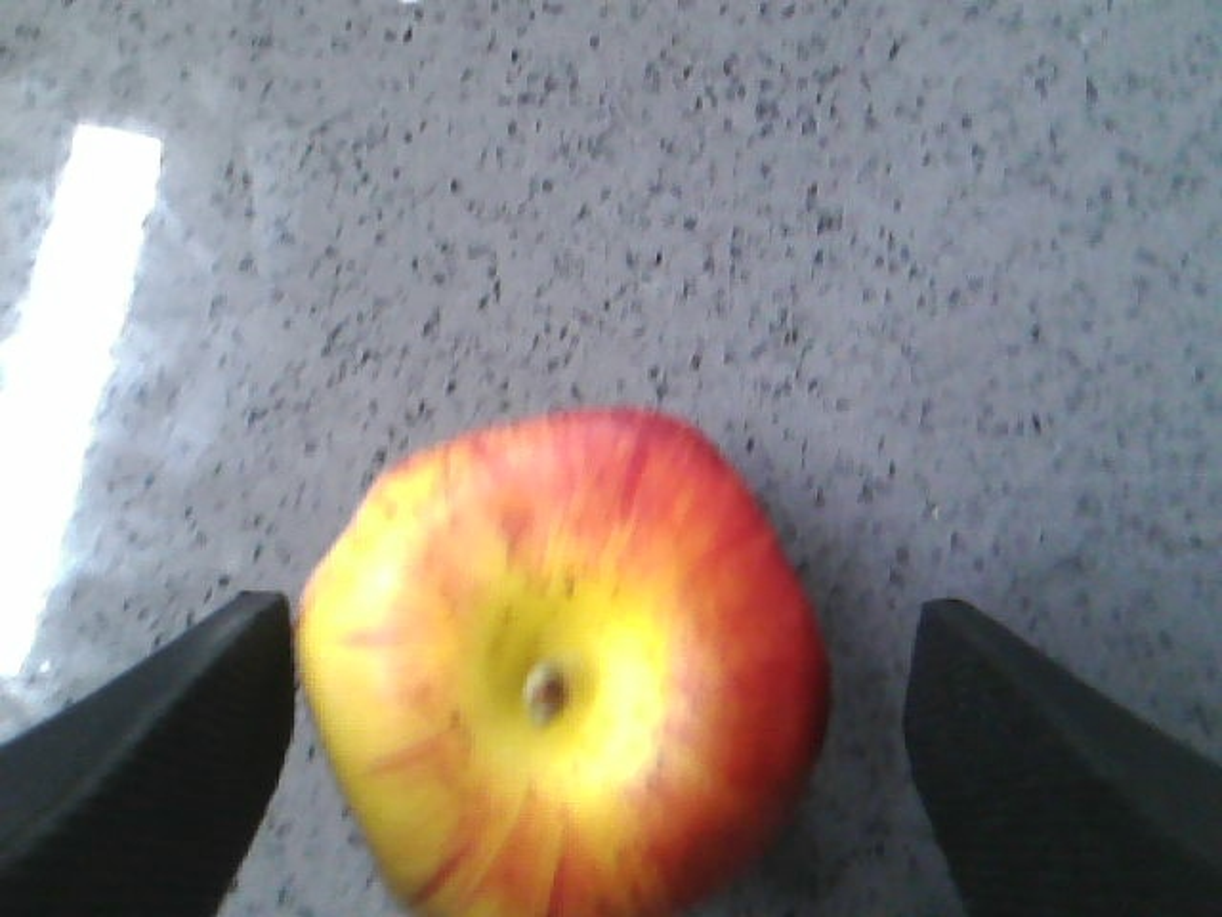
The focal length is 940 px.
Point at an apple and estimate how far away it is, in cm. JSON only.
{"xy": [562, 654], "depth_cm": 12.0}
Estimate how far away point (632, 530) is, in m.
0.123
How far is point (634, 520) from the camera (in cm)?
12.3
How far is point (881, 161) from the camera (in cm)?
20.2
